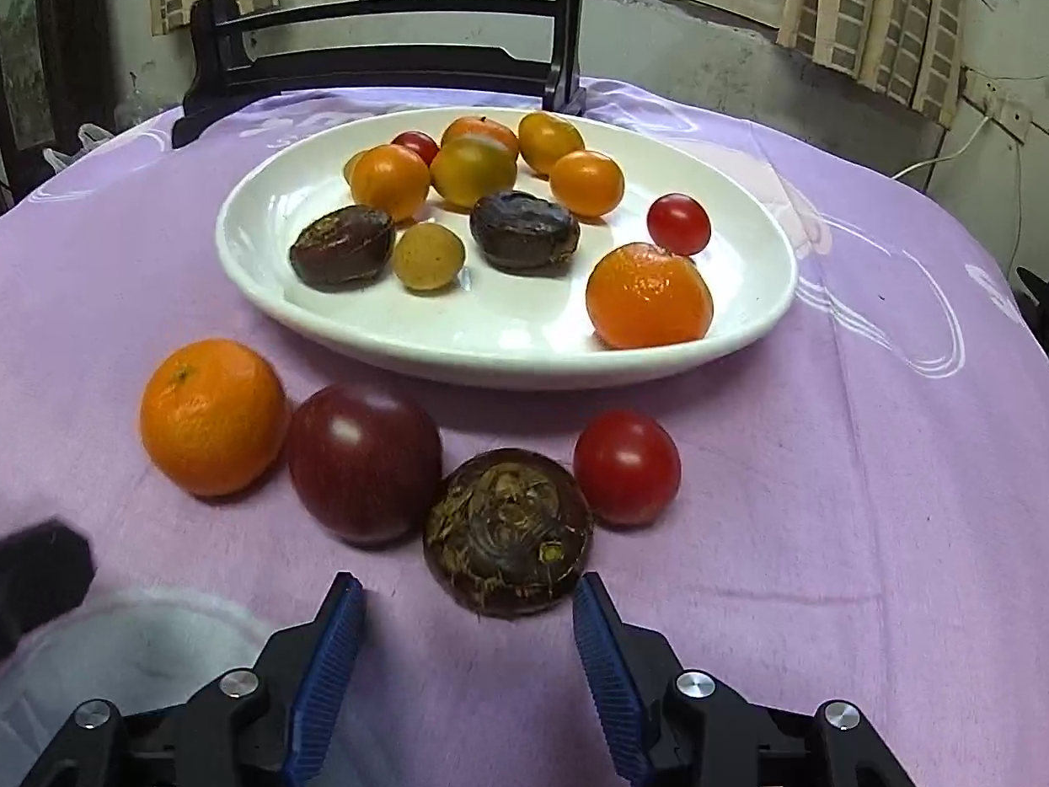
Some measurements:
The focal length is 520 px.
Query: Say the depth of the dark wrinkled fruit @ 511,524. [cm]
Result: Looking through the camera, the dark wrinkled fruit @ 511,524 is about 12.0 centimetres away.
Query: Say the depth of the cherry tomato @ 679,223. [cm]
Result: Looking through the camera, the cherry tomato @ 679,223 is about 20.3 centimetres away.
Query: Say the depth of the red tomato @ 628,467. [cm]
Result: Looking through the camera, the red tomato @ 628,467 is about 12.6 centimetres away.
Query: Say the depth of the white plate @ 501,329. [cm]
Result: Looking through the camera, the white plate @ 501,329 is about 18.1 centimetres away.
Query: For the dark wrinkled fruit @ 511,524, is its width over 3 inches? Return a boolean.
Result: false
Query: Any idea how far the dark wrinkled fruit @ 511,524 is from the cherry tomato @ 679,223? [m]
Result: Straight-line distance, the dark wrinkled fruit @ 511,524 to the cherry tomato @ 679,223: 0.169 metres.
